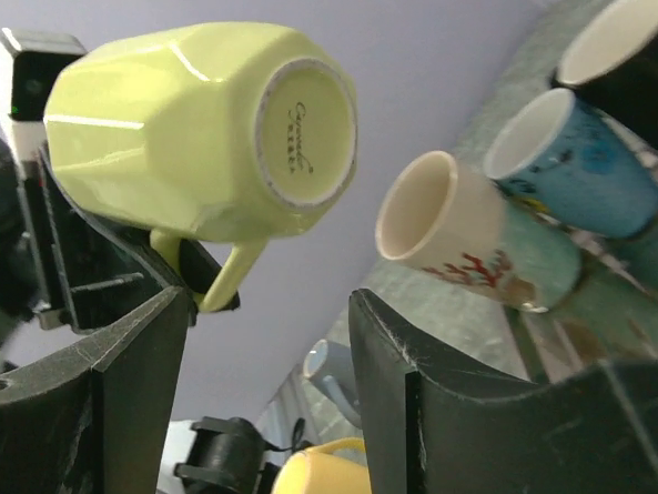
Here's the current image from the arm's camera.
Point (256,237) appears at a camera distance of 0.16 m.
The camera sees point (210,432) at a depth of 0.49 m.
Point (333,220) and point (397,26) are 0.32 m apart.
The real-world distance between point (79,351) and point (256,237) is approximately 0.08 m.
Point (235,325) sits 0.77 m from the camera.
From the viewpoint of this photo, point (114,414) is 0.08 m away.
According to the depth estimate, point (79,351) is 0.09 m from the camera.
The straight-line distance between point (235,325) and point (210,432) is 0.29 m.
